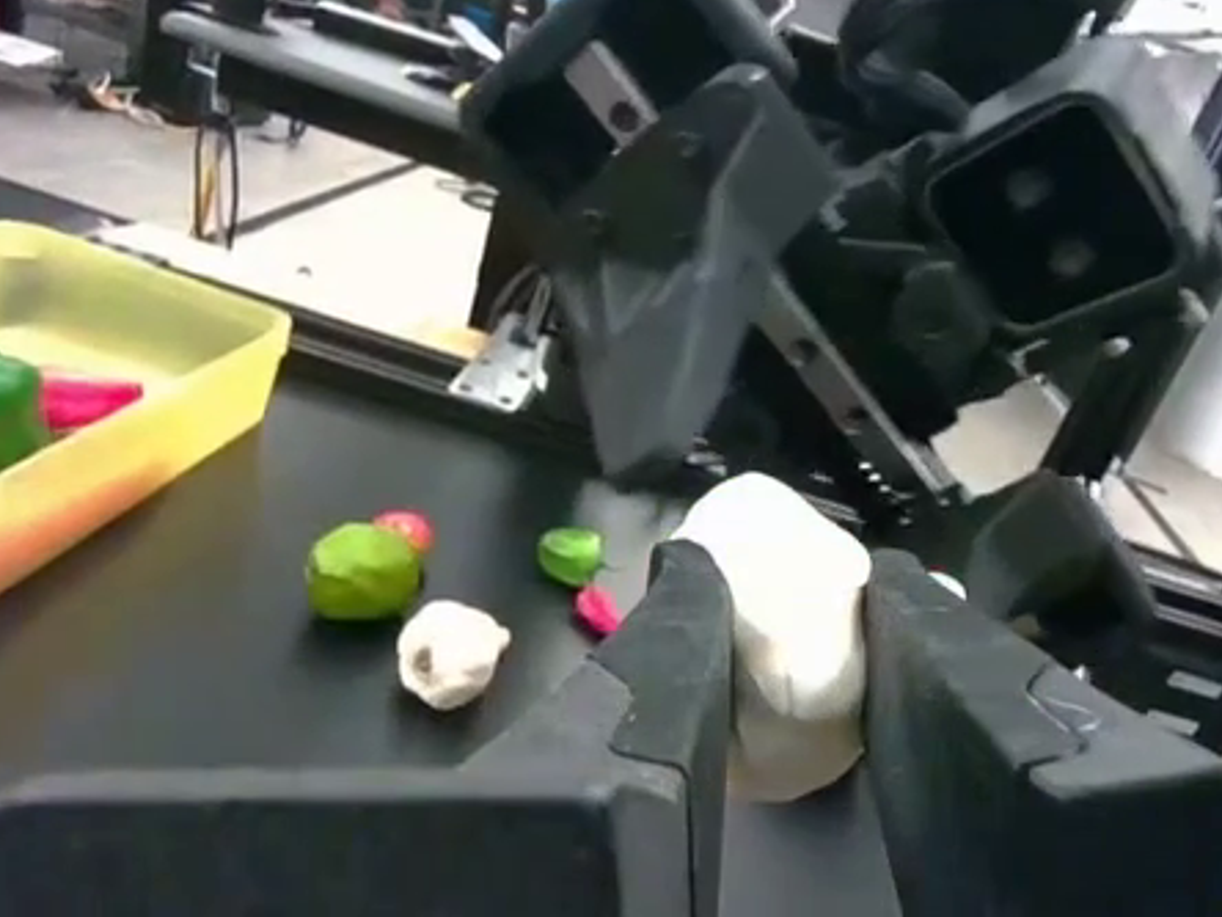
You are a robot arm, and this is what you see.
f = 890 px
Width of the green vegetable near (364,568) please. Measure in inches. Reply in plain English. The true width of the green vegetable near (364,568) is 1.9 inches.
Say the depth of the green vegetable near (364,568). Measure in inches. Reply in plain English. As far as I can tell, the green vegetable near (364,568) is 15.9 inches from the camera.
